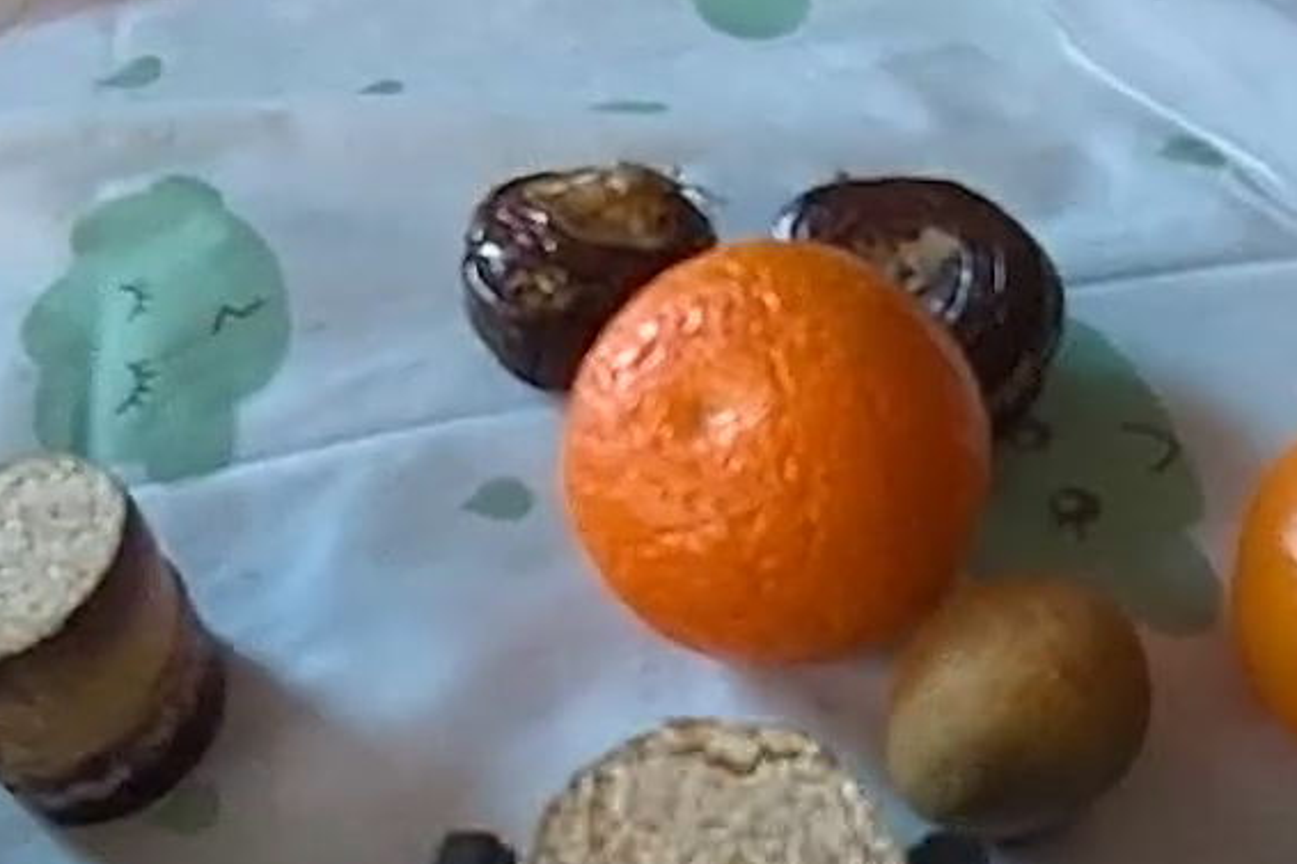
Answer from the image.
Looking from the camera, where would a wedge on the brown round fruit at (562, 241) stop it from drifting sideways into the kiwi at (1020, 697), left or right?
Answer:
Right
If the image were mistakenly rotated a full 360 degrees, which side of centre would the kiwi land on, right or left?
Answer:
Right
